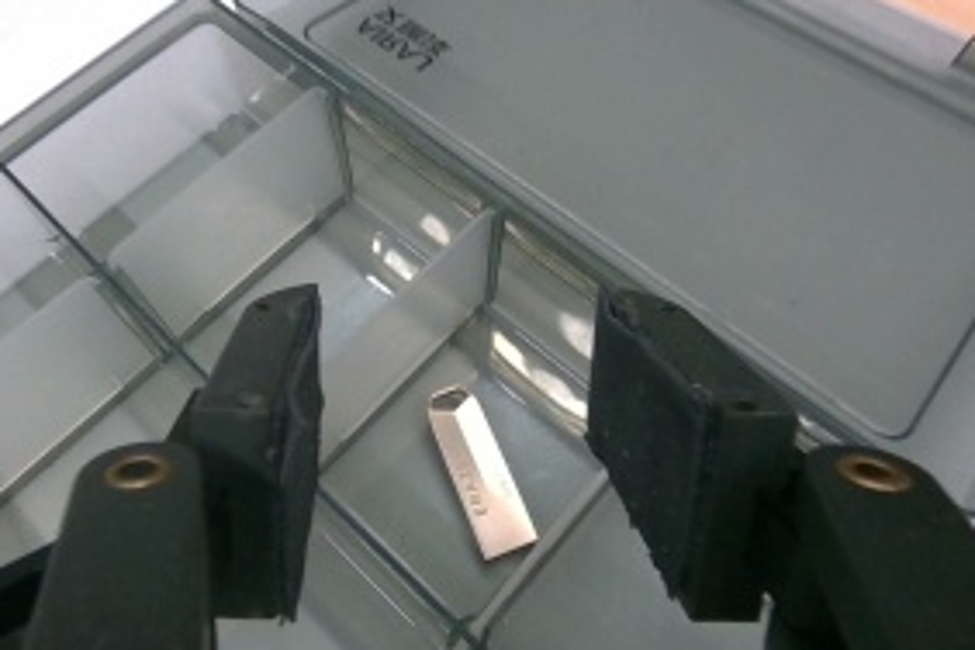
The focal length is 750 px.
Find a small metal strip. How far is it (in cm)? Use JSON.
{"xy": [499, 516], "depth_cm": 15.7}
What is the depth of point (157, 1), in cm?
24.5
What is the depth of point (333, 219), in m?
0.199
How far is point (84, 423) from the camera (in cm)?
17.4
